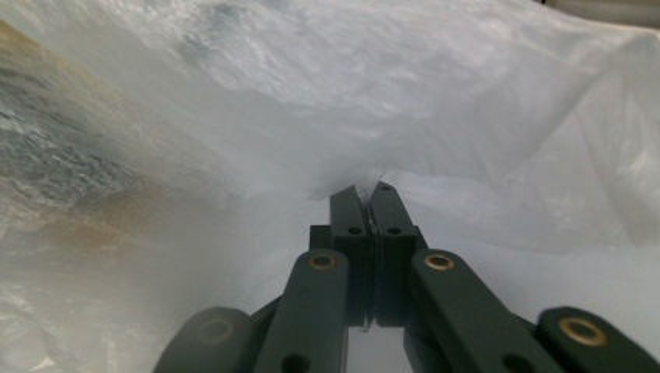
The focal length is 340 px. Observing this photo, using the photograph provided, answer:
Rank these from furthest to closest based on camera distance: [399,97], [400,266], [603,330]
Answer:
[399,97] > [400,266] > [603,330]

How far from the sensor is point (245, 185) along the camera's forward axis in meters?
0.180

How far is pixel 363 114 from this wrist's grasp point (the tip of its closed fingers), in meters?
0.065

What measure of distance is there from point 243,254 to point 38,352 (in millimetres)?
93

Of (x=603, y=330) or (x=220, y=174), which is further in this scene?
(x=220, y=174)

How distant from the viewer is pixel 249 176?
0.587ft

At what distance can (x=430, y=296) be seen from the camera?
5.9 centimetres

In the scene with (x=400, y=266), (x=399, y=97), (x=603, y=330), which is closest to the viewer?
(x=603, y=330)

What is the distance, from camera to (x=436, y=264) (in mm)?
72

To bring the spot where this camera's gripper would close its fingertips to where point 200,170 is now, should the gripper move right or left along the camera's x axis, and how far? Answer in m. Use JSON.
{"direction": "left", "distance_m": 0.079}

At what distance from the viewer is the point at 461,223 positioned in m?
0.170

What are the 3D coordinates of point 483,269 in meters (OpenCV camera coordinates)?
(0.074, 0.040, 0.161)

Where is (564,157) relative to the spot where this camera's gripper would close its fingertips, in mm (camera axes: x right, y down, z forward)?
(113, -21, 61)

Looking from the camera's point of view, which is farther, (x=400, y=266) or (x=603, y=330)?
(x=400, y=266)

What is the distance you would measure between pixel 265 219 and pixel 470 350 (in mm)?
140

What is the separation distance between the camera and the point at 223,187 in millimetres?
181

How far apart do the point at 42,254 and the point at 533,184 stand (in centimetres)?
24.5

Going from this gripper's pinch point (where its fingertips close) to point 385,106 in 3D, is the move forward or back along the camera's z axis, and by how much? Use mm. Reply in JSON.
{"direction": "forward", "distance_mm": 50}

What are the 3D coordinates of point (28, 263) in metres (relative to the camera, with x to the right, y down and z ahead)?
(-0.144, 0.037, 0.161)

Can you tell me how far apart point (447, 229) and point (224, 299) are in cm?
11.6

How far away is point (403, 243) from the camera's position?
3.10 inches

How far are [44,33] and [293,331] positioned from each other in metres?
0.222

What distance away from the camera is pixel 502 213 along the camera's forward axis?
0.550 feet

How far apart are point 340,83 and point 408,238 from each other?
0.346 ft

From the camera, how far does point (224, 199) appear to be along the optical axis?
0.592ft

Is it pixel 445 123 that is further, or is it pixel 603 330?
pixel 445 123

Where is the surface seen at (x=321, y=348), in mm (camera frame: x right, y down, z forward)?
(-1, 24, 49)
